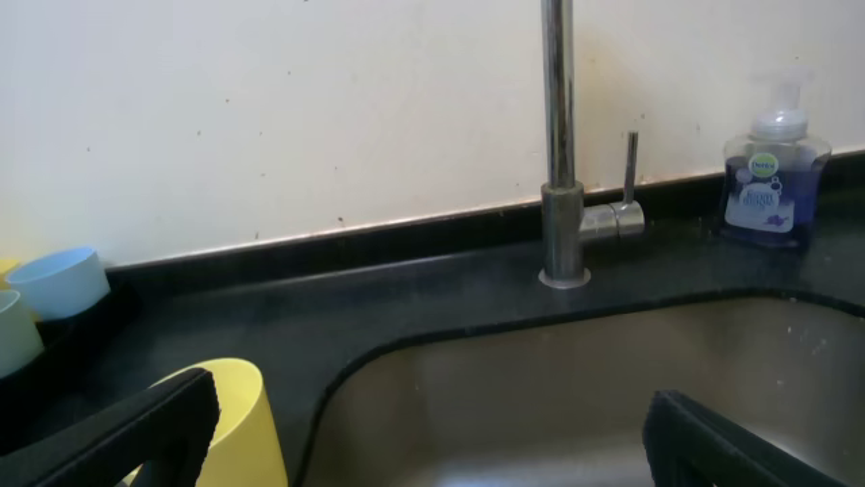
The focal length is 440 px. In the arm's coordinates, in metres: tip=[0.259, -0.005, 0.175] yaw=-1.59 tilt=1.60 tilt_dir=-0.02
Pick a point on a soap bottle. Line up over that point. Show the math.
Soap bottle: pixel (771, 168)
Going straight down, the gripper lands: below the image
Offset right in the image ≈ 0.287 m
Offset up in the image ≈ 0.322 m
Image right, in the arm's axes = (cos(yaw), sin(yaw)) = (cos(-1.59), sin(-1.59)) = (-0.019, -1.000)
Image up, in the arm's axes = (-sin(yaw), cos(yaw)) = (1.000, -0.019)
Move = offset right · image right + offset up · image up = 0.287 · (-0.019, -1.000) + 0.322 · (1.000, -0.019) = (0.317, -0.293) m
Target = tip + move = (0.259, -0.005) + (0.317, -0.293) = (0.576, -0.298) m
Length of the move = √(0.317² + (-0.293)²) = 0.432 m
Lined up already (within 0.02 m)? 0.432 ≥ 0.02, so no
